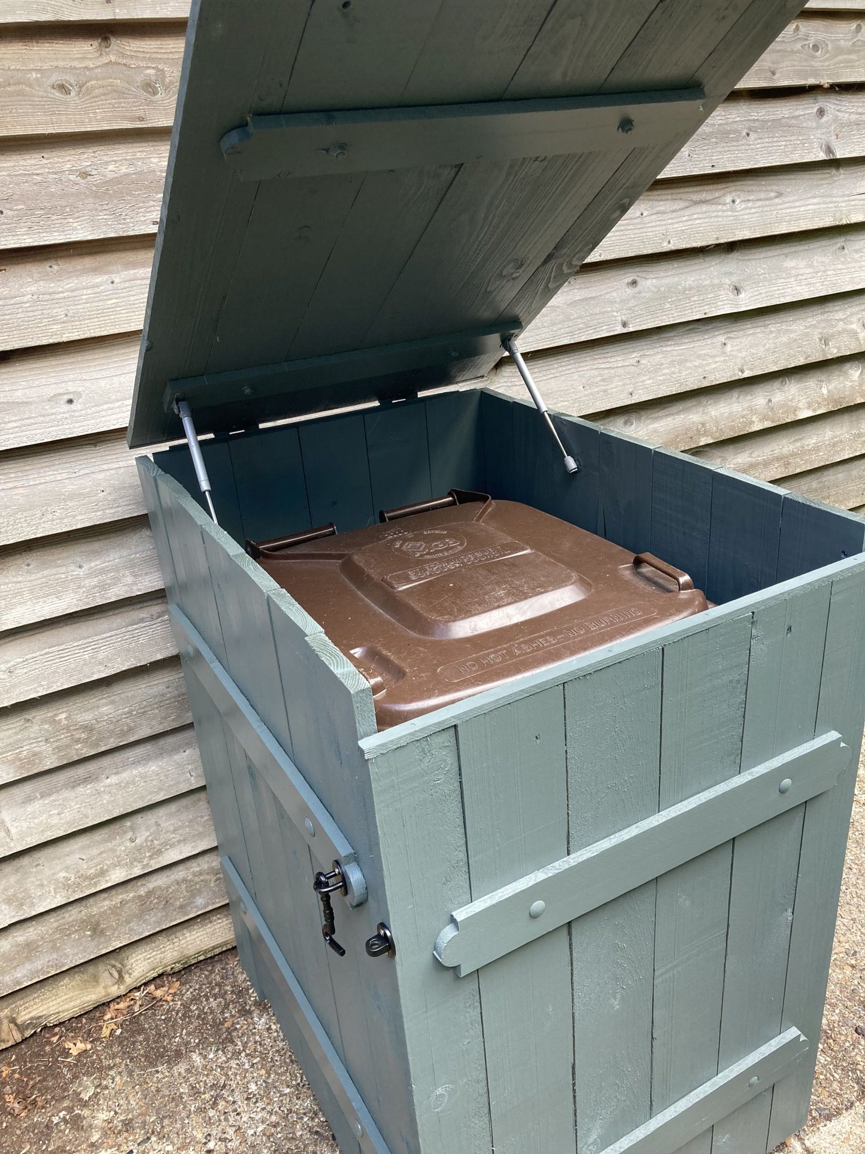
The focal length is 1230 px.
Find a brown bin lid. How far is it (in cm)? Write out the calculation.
Location: (472, 597)
Edges: (299, 600), (700, 593)
Span in pixels = sqrt((700 - 299)^2 + (600 - 593)^2) = 401 px
Physical span: about 49.2 cm
Depth = focal length * physical span / span in pixels = 1230 * 49.2 / 401 = 150.9 cm
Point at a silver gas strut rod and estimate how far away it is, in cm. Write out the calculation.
Location: (539, 400)
Edges: (505, 337), (574, 472)
Span in pixels = sqrt((574 - 505)^2 + (472 - 337)^2) = 152 px
Physical span: about 22.4 cm
Depth = focal length * physical span / span in pixels = 1230 * 22.4 / 152 = 181.3 cm
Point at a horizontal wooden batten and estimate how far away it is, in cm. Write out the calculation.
Location: (455, 134)
Edges: (224, 151), (701, 113)
Span in pixels = sqrt((701 - 224)^2 + (151 - 113)^2) = 479 px
Physical span: about 51.2 cm
Depth = focal length * physical span / span in pixels = 1230 * 51.2 / 479 = 131.5 cm
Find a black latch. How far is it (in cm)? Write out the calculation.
Location: (327, 906)
Edges: (333, 862), (334, 952)
Span in pixels = sqrt((334 - 333)^2 + (952 - 862)^2) = 90 px
Physical span: about 9.1 cm
Depth = focal length * physical span / span in pixels = 1230 * 9.1 / 90 = 124.4 cm
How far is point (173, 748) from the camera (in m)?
2.084
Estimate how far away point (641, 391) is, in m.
2.365
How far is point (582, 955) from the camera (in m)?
1.358
